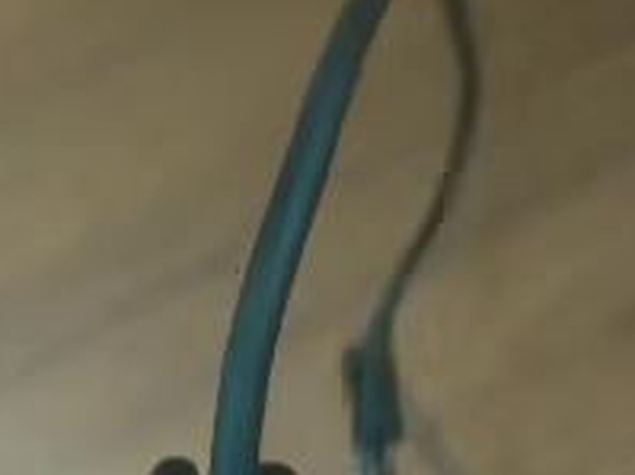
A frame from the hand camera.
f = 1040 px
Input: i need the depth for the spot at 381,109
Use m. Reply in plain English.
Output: The camera sees the spot at 381,109 at a depth of 0.441 metres.
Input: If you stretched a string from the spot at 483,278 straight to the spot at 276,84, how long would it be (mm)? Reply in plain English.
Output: The straight-line distance between the spot at 483,278 and the spot at 276,84 is 130 millimetres.
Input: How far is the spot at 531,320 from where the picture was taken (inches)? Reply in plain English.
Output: The spot at 531,320 lies at roughly 15.5 inches from the camera.
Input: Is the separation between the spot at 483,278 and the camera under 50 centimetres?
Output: yes
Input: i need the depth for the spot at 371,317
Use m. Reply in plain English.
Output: The spot at 371,317 appears at a camera distance of 0.412 metres.
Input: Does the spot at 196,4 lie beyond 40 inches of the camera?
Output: no
